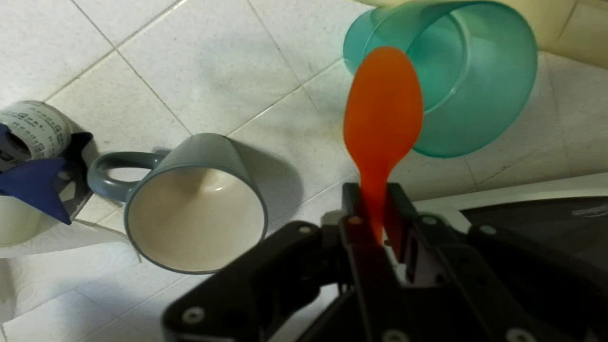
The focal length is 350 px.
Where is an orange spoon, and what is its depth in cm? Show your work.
Pixel: (383, 117)
Edges: (343, 132), (407, 152)
Apparent size = √((407 − 343)² + (152 − 132)²) = 67 px
Actual size ≈ 2.9 cm
Distance = focal length × actual size ÷ apparent size = 350 × 2.9 ÷ 67 = 15.1 cm
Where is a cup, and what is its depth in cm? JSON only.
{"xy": [195, 208], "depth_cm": 32.5}
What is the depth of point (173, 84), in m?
0.297
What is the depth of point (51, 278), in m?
0.365
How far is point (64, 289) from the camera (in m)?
0.376
